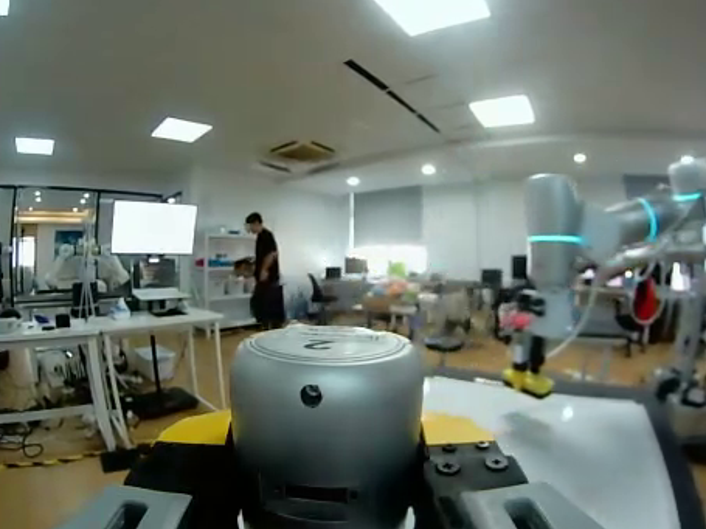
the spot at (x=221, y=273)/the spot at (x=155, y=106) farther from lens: The spot at (x=221, y=273).
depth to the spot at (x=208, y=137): 3.53 metres.
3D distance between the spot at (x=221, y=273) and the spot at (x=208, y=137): 2.00 metres.
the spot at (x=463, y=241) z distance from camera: 4.89 metres.
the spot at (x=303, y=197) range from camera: 5.73 metres.
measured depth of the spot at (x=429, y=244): 5.19 metres.
